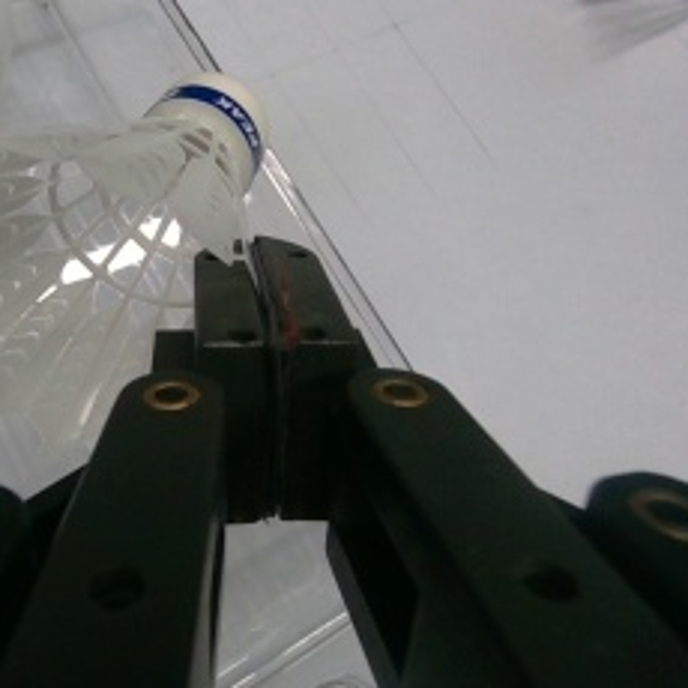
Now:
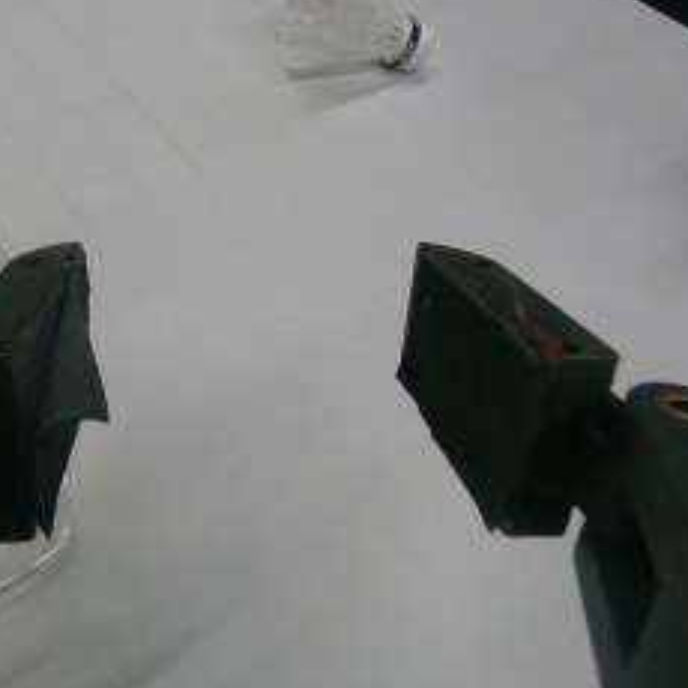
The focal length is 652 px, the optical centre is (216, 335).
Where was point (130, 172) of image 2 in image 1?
[405, 141]
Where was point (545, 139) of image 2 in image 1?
out of view
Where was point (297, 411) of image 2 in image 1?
[572, 456]
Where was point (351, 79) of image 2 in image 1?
[650, 3]
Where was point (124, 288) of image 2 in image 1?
[407, 300]
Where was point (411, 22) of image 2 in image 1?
out of view
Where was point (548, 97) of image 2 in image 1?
out of view
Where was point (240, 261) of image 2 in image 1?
[521, 271]
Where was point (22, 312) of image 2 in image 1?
on the gripper
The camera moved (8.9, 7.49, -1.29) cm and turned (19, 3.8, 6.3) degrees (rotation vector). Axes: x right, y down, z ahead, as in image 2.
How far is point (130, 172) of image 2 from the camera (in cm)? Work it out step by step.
In image 1: (405, 141)
Lens distortion: small
With the camera's turn undone = (405, 141) rotated by (-19, -3.8, -6.3) degrees = (342, 348)
Disparity in x = 342 - 130 = 212 px
Pixels from centre = 342 - 216 = 126 px
Depth = (focal length * move right - pixels from centre * move ahead) / disparity = (652 * 8.9 - 126 * (-1.29)) / 212 = (5802.8 - (-162.54)) / 212 = 5965.34 / 212 = 28.1 cm
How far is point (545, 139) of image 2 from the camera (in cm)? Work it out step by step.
In image 1: out of view, so can't triangulate
Estimated depth: about 34.3 cm
